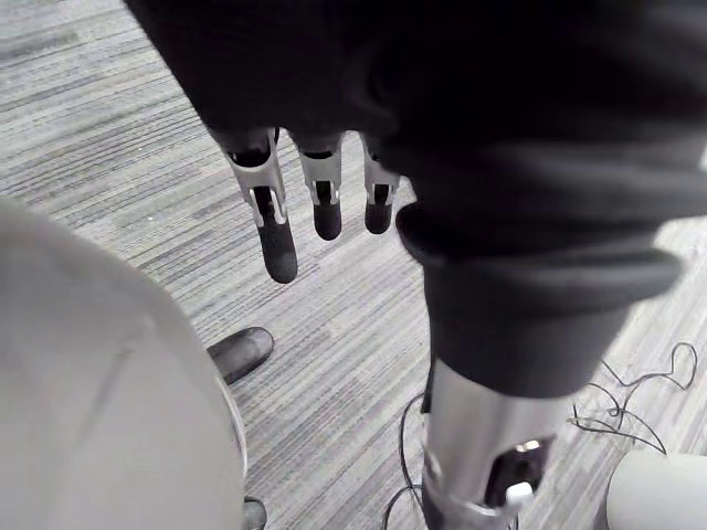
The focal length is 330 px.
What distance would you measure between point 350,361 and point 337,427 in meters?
0.116

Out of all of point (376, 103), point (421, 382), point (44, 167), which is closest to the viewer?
point (376, 103)

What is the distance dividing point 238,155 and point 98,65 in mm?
653

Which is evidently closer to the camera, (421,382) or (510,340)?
(510,340)

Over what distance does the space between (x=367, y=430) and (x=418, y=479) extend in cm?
15.4

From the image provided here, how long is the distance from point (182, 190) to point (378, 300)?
39.4cm

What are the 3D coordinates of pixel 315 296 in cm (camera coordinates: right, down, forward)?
(-8.4, 3.5, 61.0)

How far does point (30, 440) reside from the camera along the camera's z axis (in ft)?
0.408

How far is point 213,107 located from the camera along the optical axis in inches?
3.20

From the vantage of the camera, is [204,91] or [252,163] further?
[252,163]

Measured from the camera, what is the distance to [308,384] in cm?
58.8

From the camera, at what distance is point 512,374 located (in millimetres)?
66

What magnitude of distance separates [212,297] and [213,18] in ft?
1.759

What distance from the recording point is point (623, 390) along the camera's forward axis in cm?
98.0

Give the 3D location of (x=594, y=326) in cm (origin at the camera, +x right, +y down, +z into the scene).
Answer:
(4.3, 0.9, 6.2)

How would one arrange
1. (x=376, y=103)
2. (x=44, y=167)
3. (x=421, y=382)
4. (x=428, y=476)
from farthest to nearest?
(x=421, y=382)
(x=44, y=167)
(x=428, y=476)
(x=376, y=103)

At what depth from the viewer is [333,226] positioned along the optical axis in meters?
0.197

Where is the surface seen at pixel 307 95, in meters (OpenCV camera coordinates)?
(-0.011, -0.037, 0.068)

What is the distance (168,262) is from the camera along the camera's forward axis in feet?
1.733

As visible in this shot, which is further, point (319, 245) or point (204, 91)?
point (319, 245)

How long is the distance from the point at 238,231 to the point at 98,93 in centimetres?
30.3

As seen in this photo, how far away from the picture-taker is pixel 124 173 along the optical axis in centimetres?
53.0

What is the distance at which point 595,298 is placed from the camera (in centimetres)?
5.9
